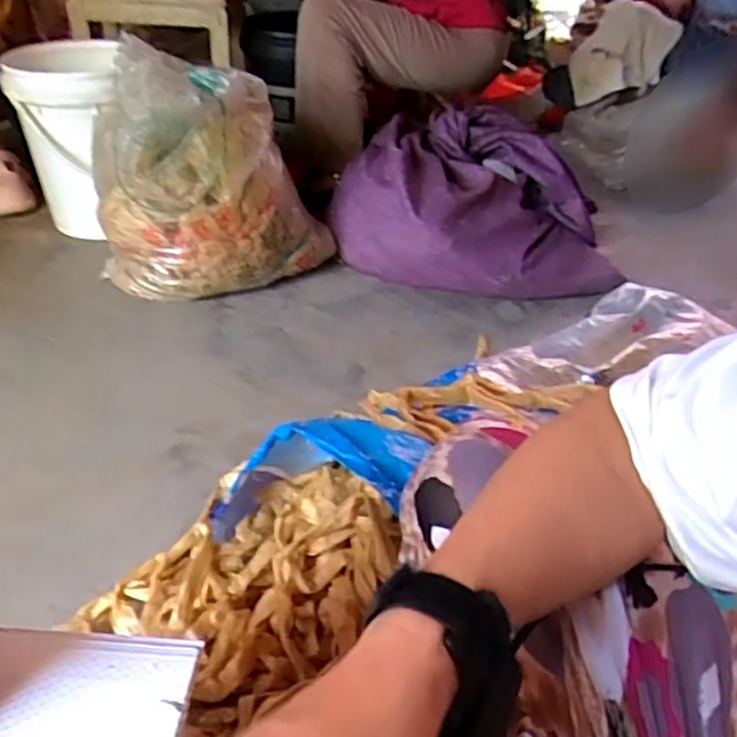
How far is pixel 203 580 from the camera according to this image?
0.721 metres

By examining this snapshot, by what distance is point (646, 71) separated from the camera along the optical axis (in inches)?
79.22

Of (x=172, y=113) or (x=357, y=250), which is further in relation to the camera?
(x=357, y=250)

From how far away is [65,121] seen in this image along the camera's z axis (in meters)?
1.316

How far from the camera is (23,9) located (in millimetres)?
1596

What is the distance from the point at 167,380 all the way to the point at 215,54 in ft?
2.982

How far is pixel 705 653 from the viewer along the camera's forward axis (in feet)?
1.223

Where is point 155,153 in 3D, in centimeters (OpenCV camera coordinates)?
(-36.9, -37.3, 115.5)

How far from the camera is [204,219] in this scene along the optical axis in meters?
1.164

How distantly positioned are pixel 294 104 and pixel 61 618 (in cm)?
124.4

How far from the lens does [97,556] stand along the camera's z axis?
83.6cm

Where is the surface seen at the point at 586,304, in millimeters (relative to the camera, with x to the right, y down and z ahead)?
(437, -129, 1333)

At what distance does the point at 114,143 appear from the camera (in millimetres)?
1075

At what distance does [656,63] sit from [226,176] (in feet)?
5.036

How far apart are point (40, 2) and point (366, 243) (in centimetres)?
98.2

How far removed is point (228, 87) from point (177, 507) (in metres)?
0.783

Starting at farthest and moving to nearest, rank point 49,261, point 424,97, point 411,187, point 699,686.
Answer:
1. point 424,97
2. point 49,261
3. point 411,187
4. point 699,686

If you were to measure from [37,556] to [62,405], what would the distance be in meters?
0.269

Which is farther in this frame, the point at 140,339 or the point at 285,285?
the point at 285,285

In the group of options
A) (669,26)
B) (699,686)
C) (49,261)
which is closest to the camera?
(699,686)

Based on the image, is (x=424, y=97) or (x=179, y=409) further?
(x=424, y=97)

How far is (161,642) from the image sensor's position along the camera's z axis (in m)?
0.359

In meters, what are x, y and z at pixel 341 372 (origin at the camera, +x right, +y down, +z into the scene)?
(-0.047, 0.007, 1.179)
